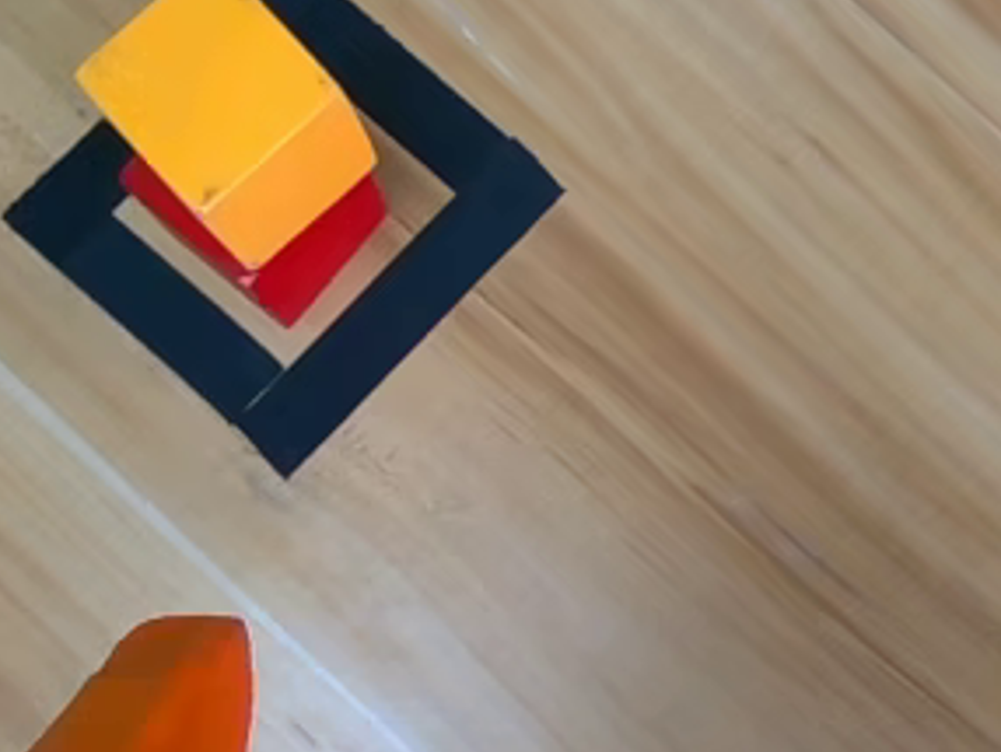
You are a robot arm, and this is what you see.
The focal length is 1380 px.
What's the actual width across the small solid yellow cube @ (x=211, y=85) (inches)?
2.1 in.
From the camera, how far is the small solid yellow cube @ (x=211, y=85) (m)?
0.270 m.
